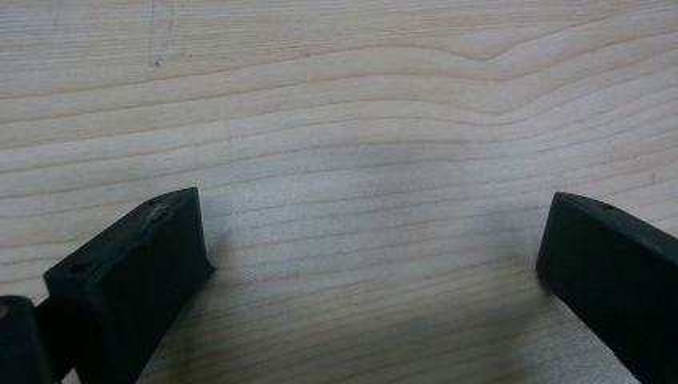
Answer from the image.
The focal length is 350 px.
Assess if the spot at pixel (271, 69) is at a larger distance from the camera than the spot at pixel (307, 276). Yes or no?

Yes

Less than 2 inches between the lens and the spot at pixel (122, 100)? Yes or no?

No

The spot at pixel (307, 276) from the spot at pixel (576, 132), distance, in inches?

3.9

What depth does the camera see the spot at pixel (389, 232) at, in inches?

4.0

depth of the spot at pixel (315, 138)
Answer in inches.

4.5

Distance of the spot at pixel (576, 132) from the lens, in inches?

4.6

